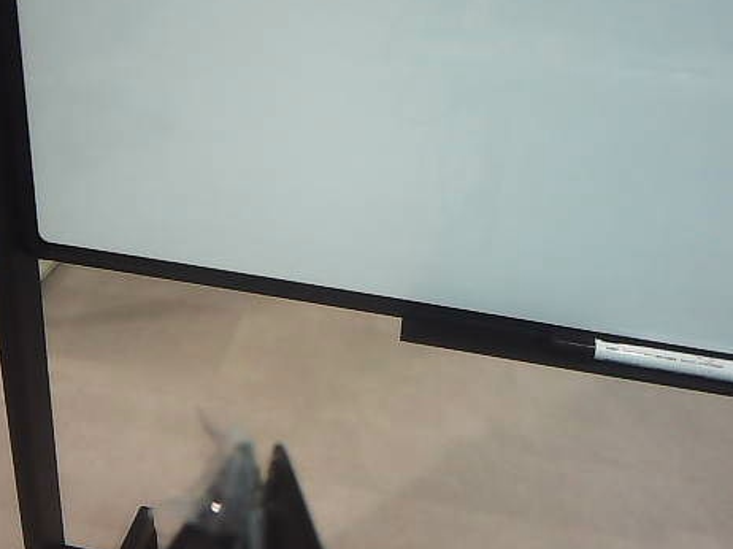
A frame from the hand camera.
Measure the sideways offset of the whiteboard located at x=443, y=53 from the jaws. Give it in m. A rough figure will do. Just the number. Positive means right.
0.08

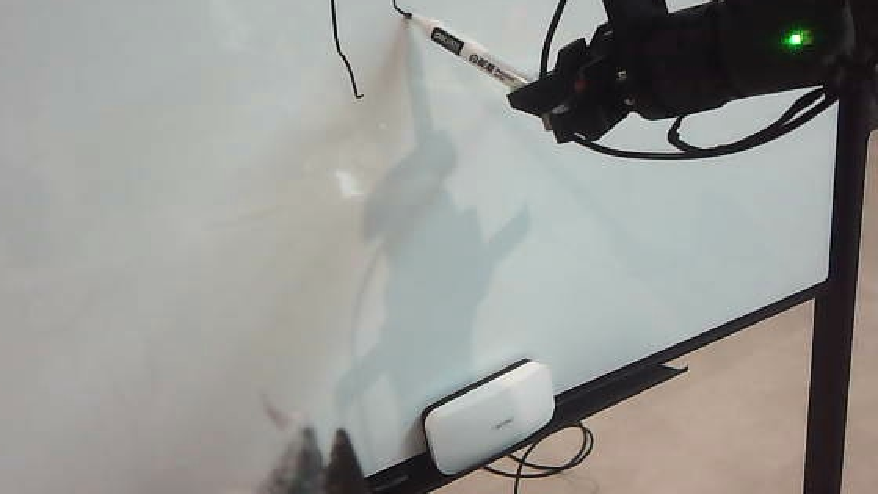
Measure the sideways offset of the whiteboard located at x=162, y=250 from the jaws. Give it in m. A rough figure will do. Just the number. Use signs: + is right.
-0.15

